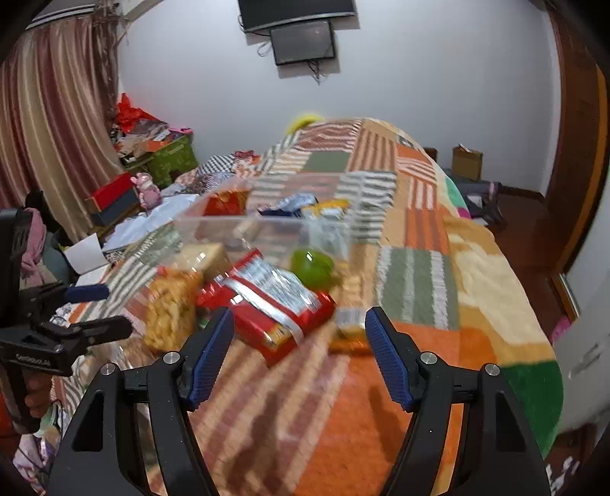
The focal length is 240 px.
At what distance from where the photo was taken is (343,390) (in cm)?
16.0

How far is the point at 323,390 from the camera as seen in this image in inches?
6.39

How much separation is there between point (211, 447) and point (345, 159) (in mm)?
614

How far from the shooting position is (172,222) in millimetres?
481

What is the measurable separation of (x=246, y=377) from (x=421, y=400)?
153 mm

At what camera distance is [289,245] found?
0.920 feet

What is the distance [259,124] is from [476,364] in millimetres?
1831

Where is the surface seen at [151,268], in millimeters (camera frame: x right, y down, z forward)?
(-256, 25, 356)

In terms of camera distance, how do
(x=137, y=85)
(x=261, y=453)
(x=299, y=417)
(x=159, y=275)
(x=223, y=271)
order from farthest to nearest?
(x=137, y=85), (x=223, y=271), (x=159, y=275), (x=299, y=417), (x=261, y=453)

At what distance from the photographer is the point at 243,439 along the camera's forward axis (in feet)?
0.410

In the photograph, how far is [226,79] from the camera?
52.71 inches

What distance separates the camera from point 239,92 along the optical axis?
1.406 meters

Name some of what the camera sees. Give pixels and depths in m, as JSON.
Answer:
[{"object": "red packet", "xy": [267, 305], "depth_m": 0.206}, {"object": "bed", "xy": [491, 275], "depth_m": 0.242}]

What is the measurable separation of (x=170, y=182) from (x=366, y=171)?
1.505 meters

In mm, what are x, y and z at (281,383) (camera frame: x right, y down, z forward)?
(-13, 103, 167)

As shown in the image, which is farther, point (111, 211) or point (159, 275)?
point (111, 211)

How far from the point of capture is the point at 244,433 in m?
0.129

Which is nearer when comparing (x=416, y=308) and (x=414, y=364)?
(x=414, y=364)
